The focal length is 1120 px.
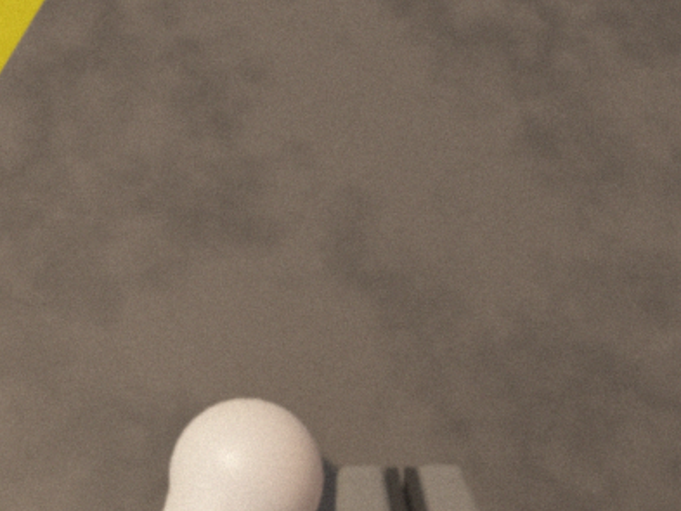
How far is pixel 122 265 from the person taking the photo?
235 mm

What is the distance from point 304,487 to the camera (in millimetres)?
195

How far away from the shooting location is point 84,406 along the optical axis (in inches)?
8.64

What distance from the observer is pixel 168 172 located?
0.25 meters

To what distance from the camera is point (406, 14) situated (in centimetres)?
28.0

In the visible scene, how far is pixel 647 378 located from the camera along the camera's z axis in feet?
0.79

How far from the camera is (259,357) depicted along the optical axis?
230 mm

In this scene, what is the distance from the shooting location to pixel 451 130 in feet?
0.87

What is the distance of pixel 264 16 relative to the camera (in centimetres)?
27.3
